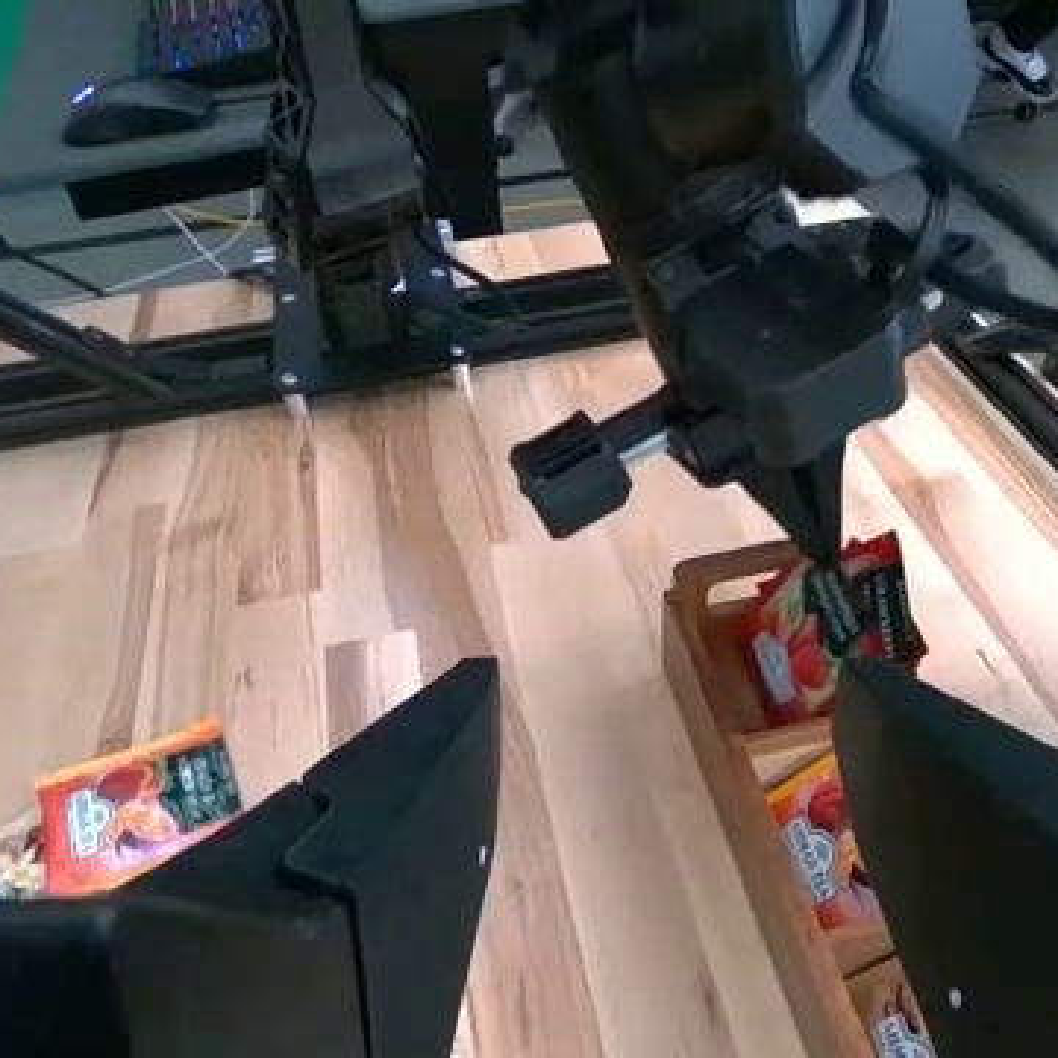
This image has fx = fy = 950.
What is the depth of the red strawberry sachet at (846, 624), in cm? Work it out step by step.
True size: about 6.8 cm
Endpoints: (751, 656), (908, 604)
Apparent size = sqrt((908 - 751)^2 + (656 - 604)^2) = 165 px
Depth = focal length * true size / apparent size = 950 * 6.8 / 165 = 39.2 cm
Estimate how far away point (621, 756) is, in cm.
40.9
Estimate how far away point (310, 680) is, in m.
0.447
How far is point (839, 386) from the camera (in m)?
0.264
